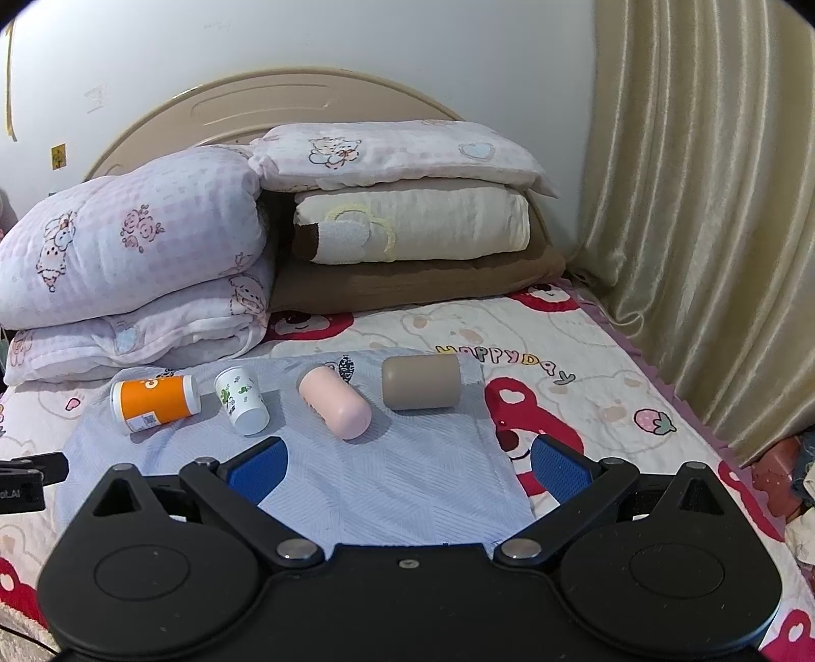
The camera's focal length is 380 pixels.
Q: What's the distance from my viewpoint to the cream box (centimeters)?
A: not in the image
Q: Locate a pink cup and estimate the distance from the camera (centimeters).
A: (335, 403), 47.4cm
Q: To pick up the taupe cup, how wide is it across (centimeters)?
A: 7.5
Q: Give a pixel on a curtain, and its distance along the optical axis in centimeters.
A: (703, 229), 66.8cm
